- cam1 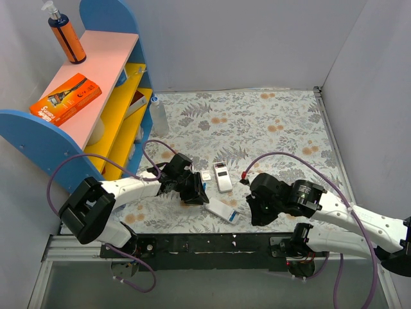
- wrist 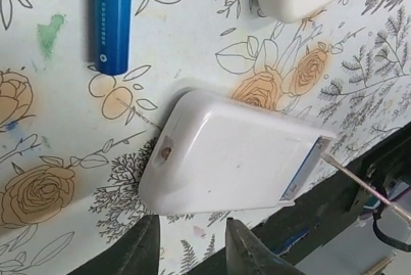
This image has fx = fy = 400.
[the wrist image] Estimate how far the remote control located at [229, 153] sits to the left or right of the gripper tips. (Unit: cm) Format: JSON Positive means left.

{"left_cm": -1.6}

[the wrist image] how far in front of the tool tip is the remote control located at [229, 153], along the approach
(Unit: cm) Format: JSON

{"estimate_cm": 3.6}

